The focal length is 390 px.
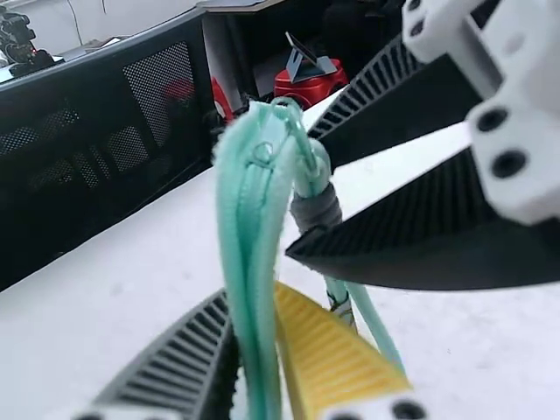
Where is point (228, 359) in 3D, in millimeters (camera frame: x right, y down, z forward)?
(-13, 37, 99)

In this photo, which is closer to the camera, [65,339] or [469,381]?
[469,381]

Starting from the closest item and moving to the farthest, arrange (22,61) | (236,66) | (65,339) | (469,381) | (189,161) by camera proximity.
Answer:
1. (469,381)
2. (65,339)
3. (189,161)
4. (22,61)
5. (236,66)

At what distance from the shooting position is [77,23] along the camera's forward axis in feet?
5.521

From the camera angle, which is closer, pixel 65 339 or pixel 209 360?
pixel 209 360

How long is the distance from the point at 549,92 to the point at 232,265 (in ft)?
0.250

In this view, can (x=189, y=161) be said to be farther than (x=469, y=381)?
Yes

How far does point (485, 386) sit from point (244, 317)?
0.706 ft

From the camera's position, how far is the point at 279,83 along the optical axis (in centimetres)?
168.0

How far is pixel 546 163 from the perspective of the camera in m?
0.058

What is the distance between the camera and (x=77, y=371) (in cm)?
33.1

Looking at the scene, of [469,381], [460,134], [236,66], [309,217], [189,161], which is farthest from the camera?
[236,66]

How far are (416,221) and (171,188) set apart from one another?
0.648 meters

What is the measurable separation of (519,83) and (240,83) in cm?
219.2

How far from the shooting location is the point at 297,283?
13.82 inches

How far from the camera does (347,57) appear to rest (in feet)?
5.699

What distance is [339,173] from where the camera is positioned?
476 mm

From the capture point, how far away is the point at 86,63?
452mm

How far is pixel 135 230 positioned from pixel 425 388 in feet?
1.181

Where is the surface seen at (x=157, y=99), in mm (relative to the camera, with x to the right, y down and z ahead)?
(-178, -161, 575)

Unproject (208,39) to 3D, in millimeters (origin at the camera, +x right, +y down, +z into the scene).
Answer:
(-389, -918, 2136)

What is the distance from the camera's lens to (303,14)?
1963mm
